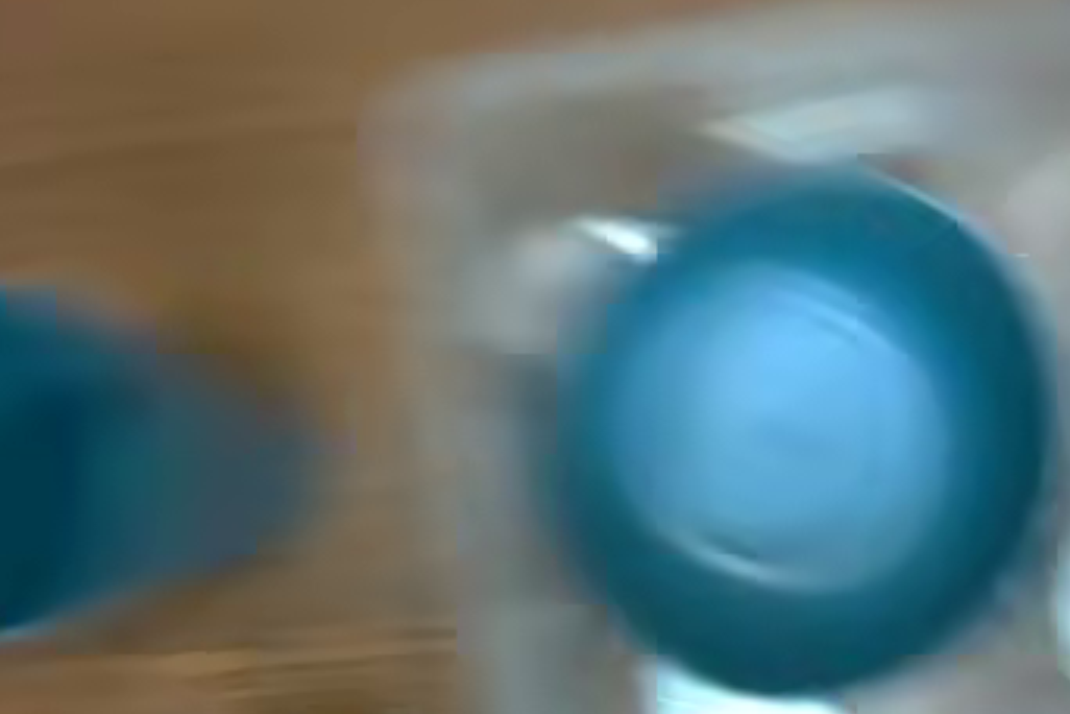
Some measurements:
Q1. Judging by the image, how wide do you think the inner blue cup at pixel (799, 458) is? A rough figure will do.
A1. 6 in

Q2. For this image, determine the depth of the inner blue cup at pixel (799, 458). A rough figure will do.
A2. 15 in

